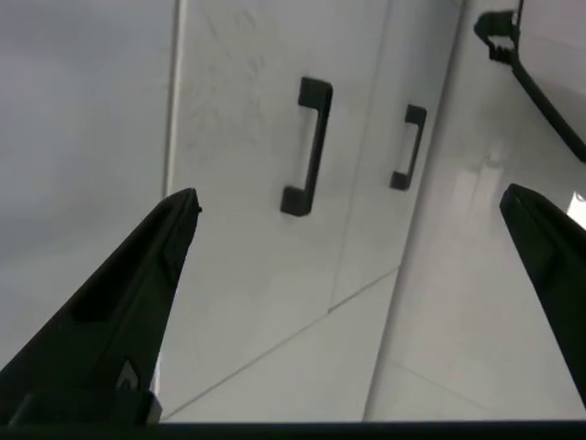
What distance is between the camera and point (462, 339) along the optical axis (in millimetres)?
619

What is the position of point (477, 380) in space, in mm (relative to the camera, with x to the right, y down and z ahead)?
(294, 255, 605)

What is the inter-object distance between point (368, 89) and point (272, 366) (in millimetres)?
227

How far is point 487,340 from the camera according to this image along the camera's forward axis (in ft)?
1.943

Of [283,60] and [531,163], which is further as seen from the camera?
[531,163]

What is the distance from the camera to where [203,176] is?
212 mm

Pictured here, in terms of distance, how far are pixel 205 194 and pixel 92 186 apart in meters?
0.058

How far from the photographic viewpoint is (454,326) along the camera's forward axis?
62.6cm

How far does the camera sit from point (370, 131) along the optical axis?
33.0 centimetres

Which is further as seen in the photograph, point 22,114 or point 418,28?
point 418,28

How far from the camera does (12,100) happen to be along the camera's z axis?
0.468 feet

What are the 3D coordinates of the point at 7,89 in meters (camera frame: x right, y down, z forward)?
(-0.094, -0.043, 0.141)

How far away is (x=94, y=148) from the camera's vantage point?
0.549ft

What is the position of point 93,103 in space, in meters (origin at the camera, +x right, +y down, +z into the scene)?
(-0.077, -0.045, 0.163)

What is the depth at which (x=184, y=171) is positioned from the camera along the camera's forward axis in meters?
0.202

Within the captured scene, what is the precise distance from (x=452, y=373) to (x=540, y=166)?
0.350m

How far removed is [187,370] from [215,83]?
163 millimetres

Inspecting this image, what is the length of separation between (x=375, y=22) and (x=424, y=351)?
1.771ft

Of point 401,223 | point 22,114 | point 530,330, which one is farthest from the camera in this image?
point 530,330

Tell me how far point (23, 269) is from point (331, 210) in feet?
0.674

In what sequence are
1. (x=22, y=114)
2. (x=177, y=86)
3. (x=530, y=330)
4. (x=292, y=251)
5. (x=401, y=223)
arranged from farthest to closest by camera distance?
(x=530, y=330) → (x=401, y=223) → (x=292, y=251) → (x=177, y=86) → (x=22, y=114)

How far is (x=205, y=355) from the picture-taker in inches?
9.78

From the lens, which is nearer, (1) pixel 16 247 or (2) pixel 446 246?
(1) pixel 16 247
